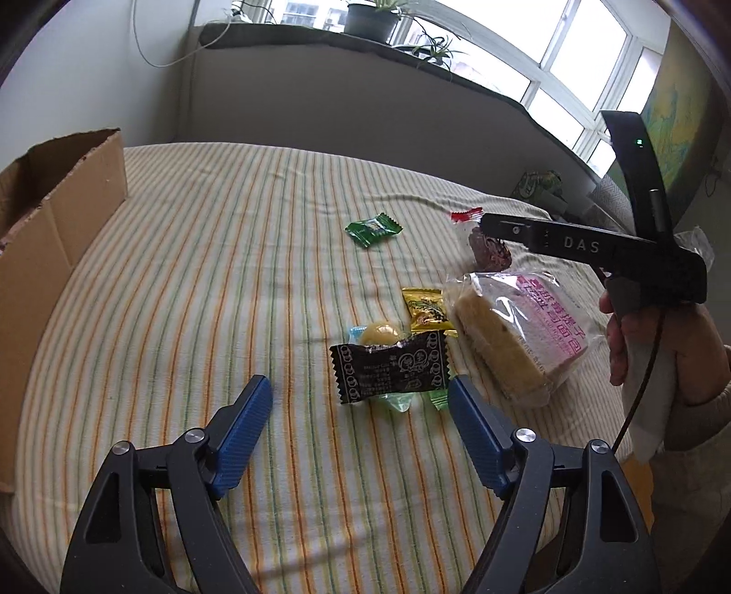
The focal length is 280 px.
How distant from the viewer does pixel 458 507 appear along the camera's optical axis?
101 millimetres

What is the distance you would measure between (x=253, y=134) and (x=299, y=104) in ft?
0.45

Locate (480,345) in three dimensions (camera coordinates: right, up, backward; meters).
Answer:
(0.075, -0.026, -0.161)

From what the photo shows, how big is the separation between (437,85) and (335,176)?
55.3cm

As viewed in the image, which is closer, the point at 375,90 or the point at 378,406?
the point at 378,406

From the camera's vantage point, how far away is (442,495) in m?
0.10

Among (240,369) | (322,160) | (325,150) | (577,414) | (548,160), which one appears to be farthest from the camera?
(548,160)

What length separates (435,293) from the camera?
0.19 meters

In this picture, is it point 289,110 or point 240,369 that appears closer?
point 240,369

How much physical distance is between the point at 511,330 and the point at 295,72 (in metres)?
0.68

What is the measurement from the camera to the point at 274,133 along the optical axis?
58.5 centimetres

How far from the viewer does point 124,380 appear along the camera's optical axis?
90 mm

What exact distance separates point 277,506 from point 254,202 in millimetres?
199

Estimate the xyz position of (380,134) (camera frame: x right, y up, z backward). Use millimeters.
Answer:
(54, 439, -636)

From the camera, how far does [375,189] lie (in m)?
0.27

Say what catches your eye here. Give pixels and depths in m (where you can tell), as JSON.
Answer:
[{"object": "black snack packet", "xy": [393, 368], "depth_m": 0.117}, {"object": "yellow ball candy", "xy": [380, 332], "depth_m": 0.134}, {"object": "yellow packet", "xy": [427, 311], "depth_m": 0.166}, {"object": "bagged bread slice", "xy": [516, 329], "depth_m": 0.144}, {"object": "cardboard box", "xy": [50, 229]}]

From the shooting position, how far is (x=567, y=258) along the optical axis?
5.03 inches

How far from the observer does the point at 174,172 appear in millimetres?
198
